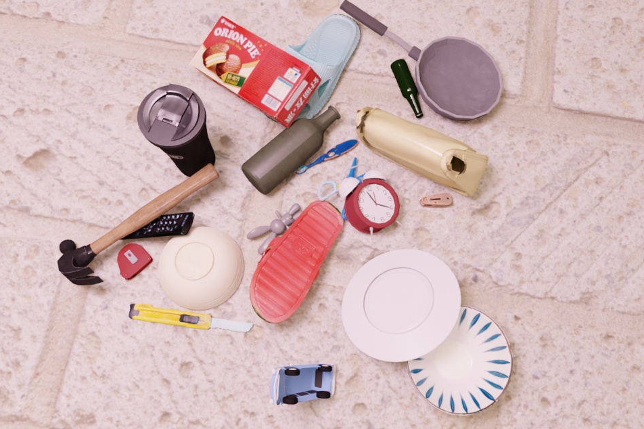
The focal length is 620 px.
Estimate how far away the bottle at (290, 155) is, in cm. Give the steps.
Edges: (250, 182), (336, 110)
Actual span across the line of sight ≈ 20.9 cm
Span in pixels = √((336 − 250)² + (182 − 110)²) = 112 px
Depth = focal length × actual span ÷ span in pixels = 620 × 20.9 ÷ 112 = 115.7 cm
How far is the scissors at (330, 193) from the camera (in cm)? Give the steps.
Edges: (356, 156), (321, 200)
Actual span across the line of sight ≈ 10.3 cm
Span in pixels = √((356 − 321)² + (200 − 156)²) = 56 px
Depth = focal length × actual span ÷ span in pixels = 620 × 10.3 ÷ 56 = 114.0 cm
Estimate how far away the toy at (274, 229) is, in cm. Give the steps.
Edges: (300, 206), (257, 251)
Actual span across the line of sight ≈ 11.3 cm
Span in pixels = √((300 − 257)² + (251 − 206)²) = 62 px
Depth = focal length × actual span ÷ span in pixels = 620 × 11.3 ÷ 62 = 113.0 cm
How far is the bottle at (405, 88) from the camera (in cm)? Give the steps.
Edges: (396, 60), (421, 118)
Actual span across the line of sight ≈ 12.3 cm
Span in pixels = √((421 − 396)² + (118 − 60)²) = 63 px
Depth = focal length × actual span ÷ span in pixels = 620 × 12.3 ÷ 63 = 121.0 cm
